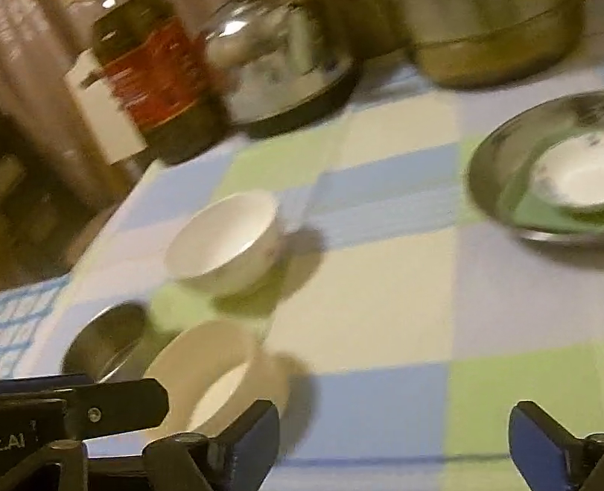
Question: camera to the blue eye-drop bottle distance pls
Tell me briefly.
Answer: I can't tell, because I don't see any blue eye-drop bottle.

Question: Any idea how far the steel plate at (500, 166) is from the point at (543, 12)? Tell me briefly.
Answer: My estimate is 0.243 meters.

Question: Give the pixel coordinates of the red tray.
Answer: I don't see any red tray in this image.

